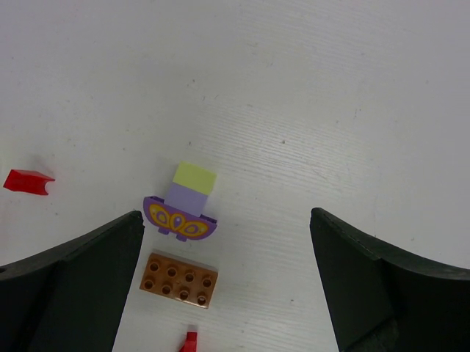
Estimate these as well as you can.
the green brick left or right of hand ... left
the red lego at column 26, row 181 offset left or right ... left 0.168 m
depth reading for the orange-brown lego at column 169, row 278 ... 0.253 m
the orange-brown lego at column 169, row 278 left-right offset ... left 0.053 m
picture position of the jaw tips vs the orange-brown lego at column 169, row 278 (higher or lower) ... higher
